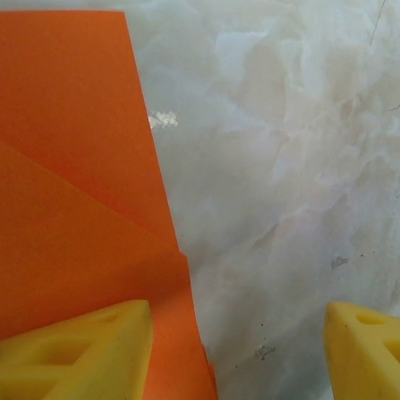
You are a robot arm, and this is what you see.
Which way should I jog the tool to line it up with the folded orange paper at [43, 194], left or right?

left

